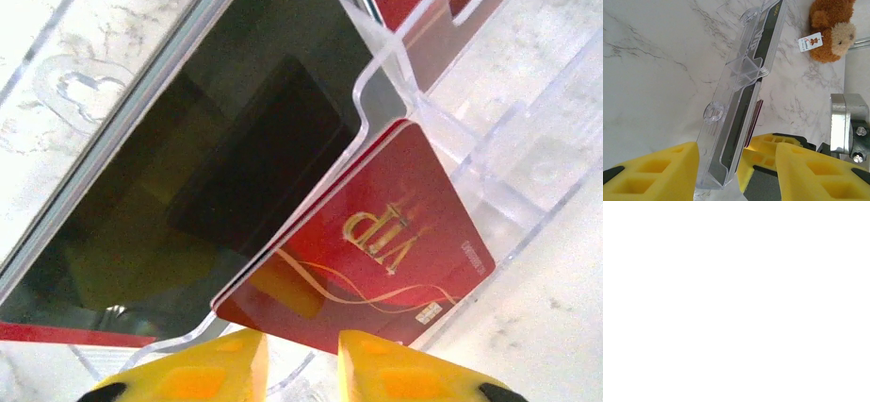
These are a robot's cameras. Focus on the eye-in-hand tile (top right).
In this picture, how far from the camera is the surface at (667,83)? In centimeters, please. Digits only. 18.4
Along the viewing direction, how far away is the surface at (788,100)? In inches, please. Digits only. 14.4
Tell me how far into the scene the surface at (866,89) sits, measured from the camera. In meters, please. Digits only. 0.689
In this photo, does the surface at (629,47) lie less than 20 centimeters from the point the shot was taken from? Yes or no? yes
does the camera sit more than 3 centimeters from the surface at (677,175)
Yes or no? yes
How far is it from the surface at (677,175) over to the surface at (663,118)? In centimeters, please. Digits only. 13.1
